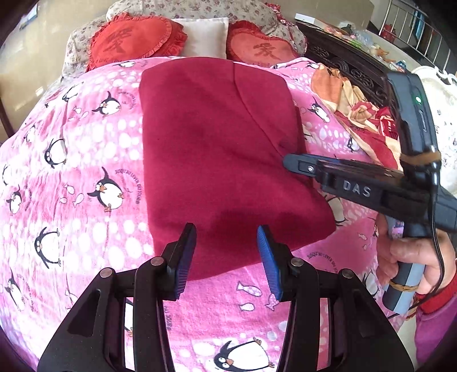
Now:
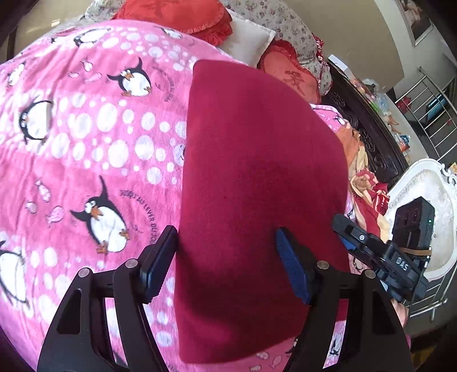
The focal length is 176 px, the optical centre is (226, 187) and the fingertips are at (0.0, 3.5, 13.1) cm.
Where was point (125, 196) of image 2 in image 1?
[118, 173]
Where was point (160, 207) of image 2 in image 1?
[141, 172]
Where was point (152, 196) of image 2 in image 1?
[135, 167]
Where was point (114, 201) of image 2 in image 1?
[113, 178]
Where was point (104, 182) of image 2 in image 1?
[105, 169]
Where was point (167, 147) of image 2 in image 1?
[138, 134]
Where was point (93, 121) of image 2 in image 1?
[91, 138]
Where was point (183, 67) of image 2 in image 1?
[139, 83]
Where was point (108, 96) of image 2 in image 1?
[95, 121]
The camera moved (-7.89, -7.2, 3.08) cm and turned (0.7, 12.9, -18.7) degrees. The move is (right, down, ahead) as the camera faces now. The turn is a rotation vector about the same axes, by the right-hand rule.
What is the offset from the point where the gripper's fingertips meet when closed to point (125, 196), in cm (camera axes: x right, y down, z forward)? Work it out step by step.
Match in image 1: (118, 173)
Lens distortion: too large to triangulate
Estimated depth ≈ 12.8 cm
Right of the camera ≈ -8.3 cm
Down from the camera ≈ 0.8 cm
Offset = (right, down, depth) - fingertips = (-8.3, 0.8, 12.8) - (0.0, 3.5, 13.1) = (-8.3, -2.7, -0.3) cm
If I closed now, would that point be between the fingertips? no
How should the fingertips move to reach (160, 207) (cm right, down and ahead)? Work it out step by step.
Match in image 1: (141, 172)
Lens distortion: too large to triangulate
Estimated depth ≈ 14.2 cm
Right of the camera ≈ -5.5 cm
Down from the camera ≈ 1.8 cm
Offset = (right, down, depth) - fingertips = (-5.5, 1.8, 14.2) - (0.0, 3.5, 13.1) = (-5.5, -1.7, 1.1) cm
If I closed now, would that point be between the fingertips? no
